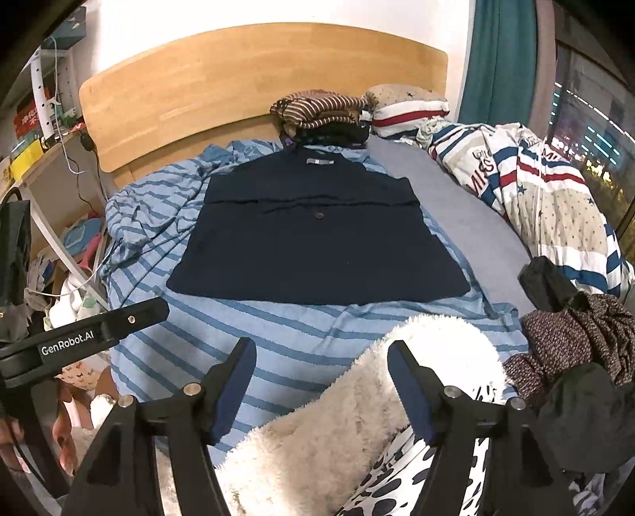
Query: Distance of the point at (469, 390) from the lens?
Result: Looks like 16.2 centimetres.
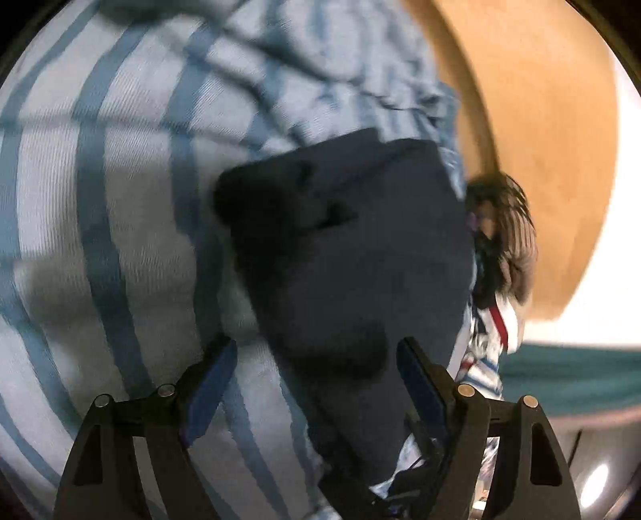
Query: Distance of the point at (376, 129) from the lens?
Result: Looks like 16.5 centimetres.
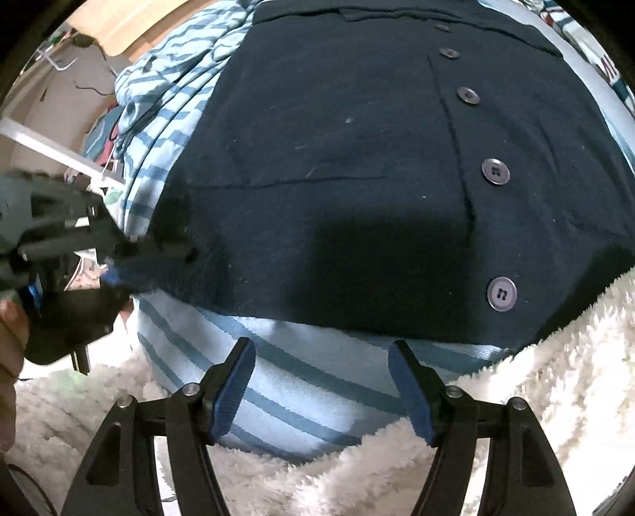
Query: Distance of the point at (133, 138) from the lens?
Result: Looks like 25.0 centimetres.
